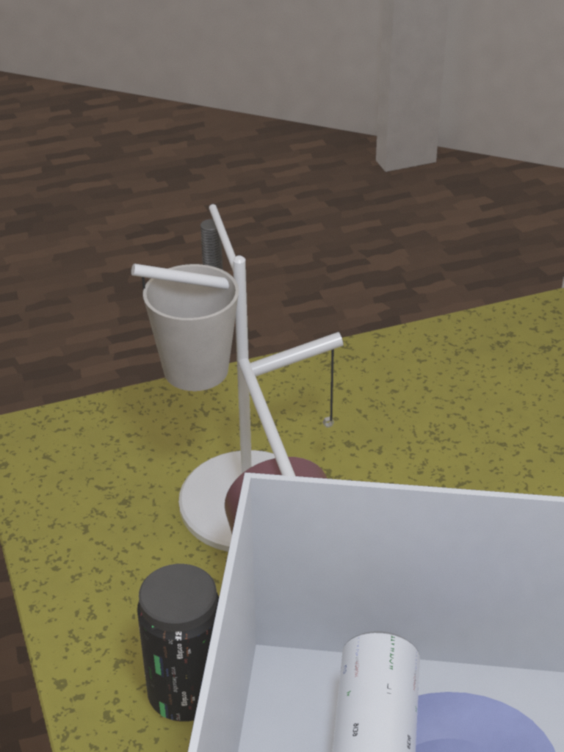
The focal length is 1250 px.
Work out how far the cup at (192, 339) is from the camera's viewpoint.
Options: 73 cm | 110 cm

110 cm

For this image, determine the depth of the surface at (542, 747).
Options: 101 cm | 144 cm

101 cm

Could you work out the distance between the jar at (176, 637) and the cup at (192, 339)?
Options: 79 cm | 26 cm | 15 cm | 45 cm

26 cm

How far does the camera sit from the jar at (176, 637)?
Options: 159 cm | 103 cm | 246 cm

103 cm

